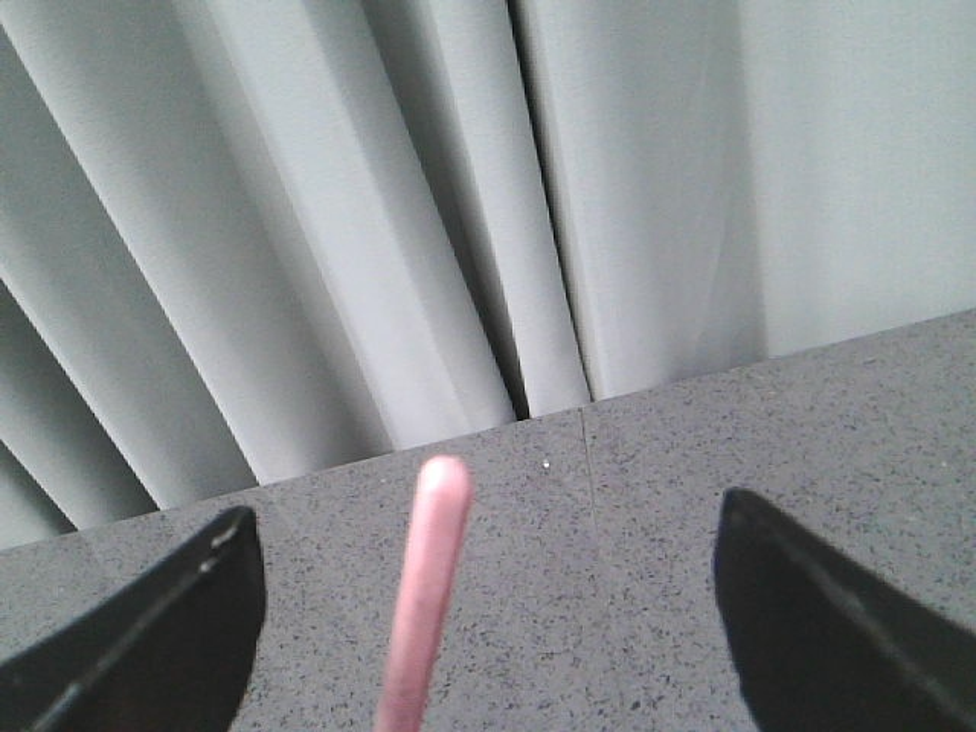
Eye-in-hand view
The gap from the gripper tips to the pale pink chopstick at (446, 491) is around 2.0 centimetres.
